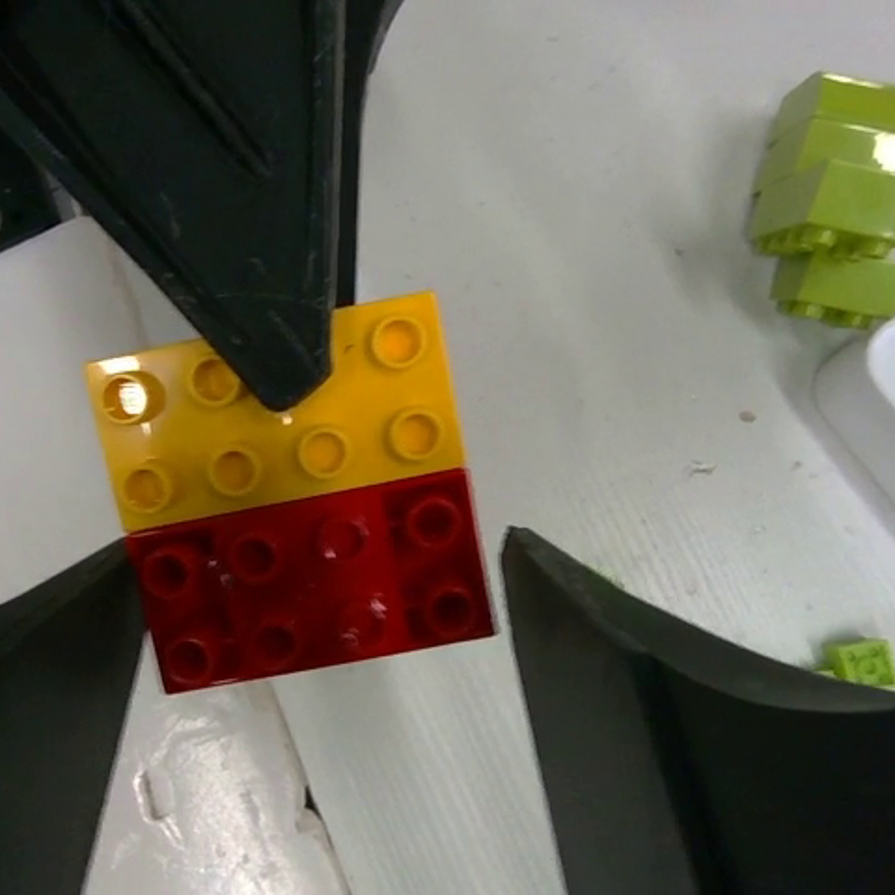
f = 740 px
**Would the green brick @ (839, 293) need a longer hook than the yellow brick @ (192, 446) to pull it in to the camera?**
yes

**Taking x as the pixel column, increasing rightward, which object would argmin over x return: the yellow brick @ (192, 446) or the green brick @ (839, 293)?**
the yellow brick

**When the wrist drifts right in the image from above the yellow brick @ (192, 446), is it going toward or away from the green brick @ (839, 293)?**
toward

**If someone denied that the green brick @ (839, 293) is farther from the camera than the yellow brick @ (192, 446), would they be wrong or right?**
wrong

